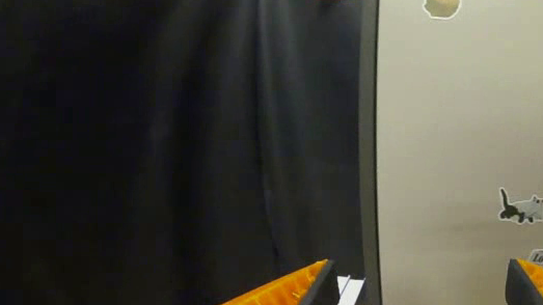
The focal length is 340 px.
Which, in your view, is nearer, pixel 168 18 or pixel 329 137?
pixel 168 18

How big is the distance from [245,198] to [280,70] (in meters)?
0.379

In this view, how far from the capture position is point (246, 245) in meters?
0.847

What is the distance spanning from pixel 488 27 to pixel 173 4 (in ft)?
1.835

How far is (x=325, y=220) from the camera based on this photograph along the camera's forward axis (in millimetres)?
867

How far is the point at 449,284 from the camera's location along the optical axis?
0.306 meters

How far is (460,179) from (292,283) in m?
0.224

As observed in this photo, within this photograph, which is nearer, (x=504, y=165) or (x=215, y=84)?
(x=504, y=165)

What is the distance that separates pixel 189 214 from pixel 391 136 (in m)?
0.518

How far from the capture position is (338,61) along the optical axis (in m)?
0.758

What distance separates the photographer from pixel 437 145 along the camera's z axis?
281 millimetres

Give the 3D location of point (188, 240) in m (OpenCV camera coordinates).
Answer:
(-0.195, 0.208, 0.688)

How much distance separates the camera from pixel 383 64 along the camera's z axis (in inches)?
11.51

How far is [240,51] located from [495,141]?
680 millimetres

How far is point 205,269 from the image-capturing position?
72.5cm

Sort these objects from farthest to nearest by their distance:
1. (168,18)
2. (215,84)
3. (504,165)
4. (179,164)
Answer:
(215,84), (179,164), (168,18), (504,165)

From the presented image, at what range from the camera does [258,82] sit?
88.5 cm

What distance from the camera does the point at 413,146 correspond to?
293 mm

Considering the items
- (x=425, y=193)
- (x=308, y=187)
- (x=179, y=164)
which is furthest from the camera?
(x=308, y=187)

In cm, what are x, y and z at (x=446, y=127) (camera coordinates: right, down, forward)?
(16.0, -2.6, 27.3)

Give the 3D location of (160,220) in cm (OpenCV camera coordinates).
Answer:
(-23.1, 14.8, 62.4)

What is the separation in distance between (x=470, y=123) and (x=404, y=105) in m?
0.067

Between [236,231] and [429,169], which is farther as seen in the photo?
[236,231]
